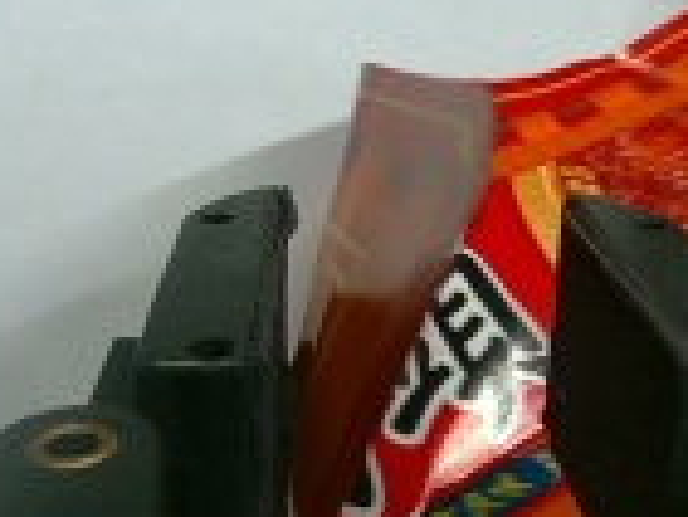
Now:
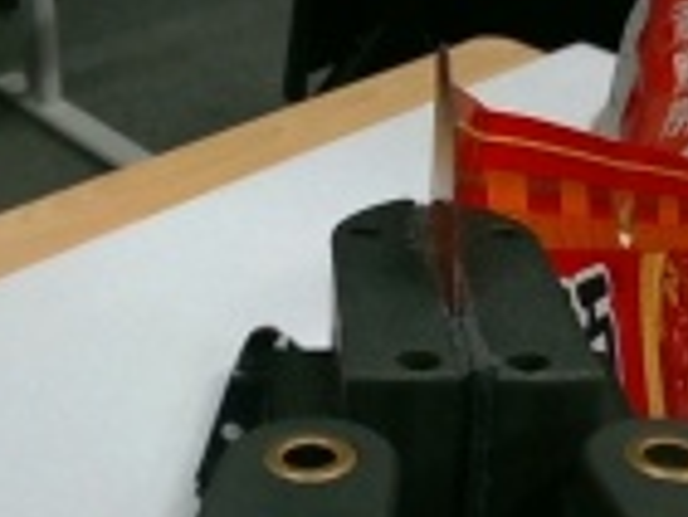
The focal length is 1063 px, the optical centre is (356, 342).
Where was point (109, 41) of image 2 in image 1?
out of view
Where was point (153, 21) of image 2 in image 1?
out of view
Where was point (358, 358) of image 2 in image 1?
on the gripper
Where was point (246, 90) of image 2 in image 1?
out of view
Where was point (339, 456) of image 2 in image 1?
on the gripper
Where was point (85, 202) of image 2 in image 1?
out of view
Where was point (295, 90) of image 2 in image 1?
out of view
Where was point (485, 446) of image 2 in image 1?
on the gripper
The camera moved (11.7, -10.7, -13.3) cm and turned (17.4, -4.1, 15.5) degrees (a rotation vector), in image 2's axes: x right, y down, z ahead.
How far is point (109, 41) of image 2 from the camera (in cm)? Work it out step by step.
In image 1: out of view, so can't triangulate
Depth by eye ≈ 233.1 cm
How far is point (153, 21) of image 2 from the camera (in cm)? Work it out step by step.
In image 1: out of view, so can't triangulate
Depth by eye ≈ 244.1 cm
